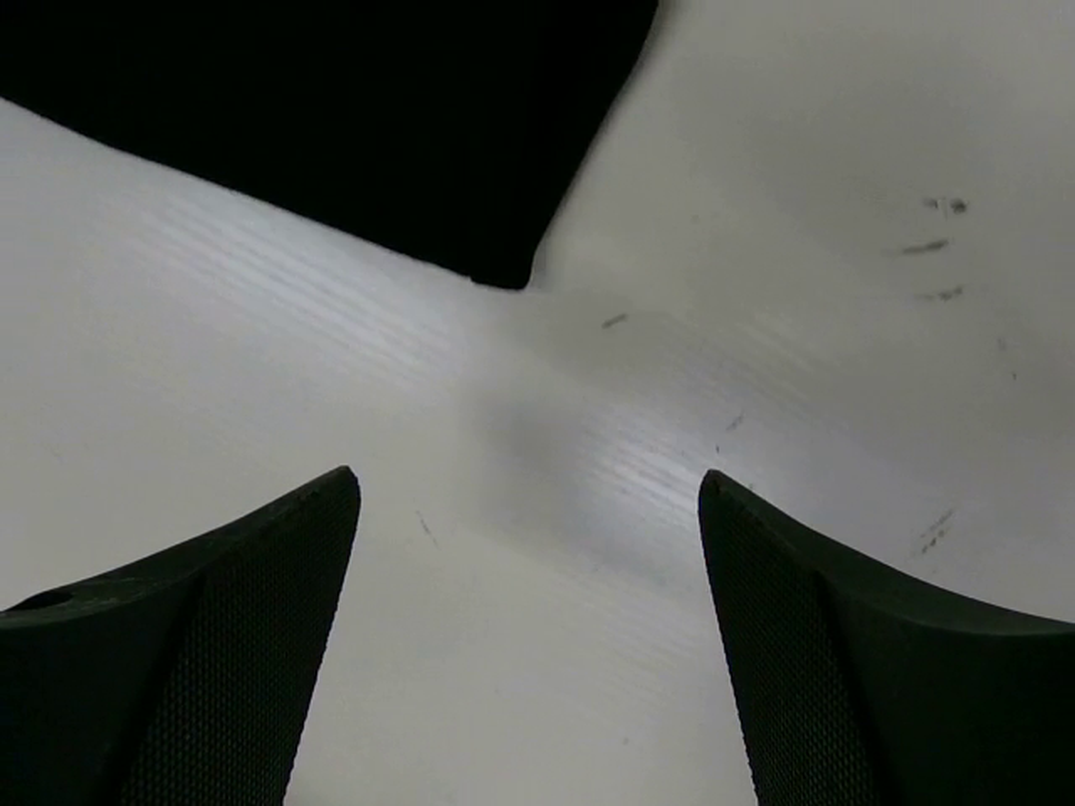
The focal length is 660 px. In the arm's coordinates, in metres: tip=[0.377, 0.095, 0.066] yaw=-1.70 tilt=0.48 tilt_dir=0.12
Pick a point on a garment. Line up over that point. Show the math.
Garment: at (427, 126)
Where the gripper would land: (556, 393)
Offset right in the picture ≈ -0.033 m
Offset up in the picture ≈ 0.073 m
Picture right, in the arm's axes = (cos(yaw), sin(yaw)) = (cos(-1.70), sin(-1.70)) = (-0.129, -0.992)
Picture up, in the arm's axes = (-sin(yaw), cos(yaw)) = (0.992, -0.129)
Move = offset right * picture right + offset up * picture up = -0.033 * (-0.129, -0.992) + 0.073 * (0.992, -0.129) = (0.077, 0.023) m
Target = tip + move = (0.377, 0.095) + (0.077, 0.023) = (0.454, 0.118) m
Length of the move = sqrt(0.077^2 + 0.023^2) = 0.080 m
Lined up before the move (within 0.02 m)? 0.080 >= 0.02, so no
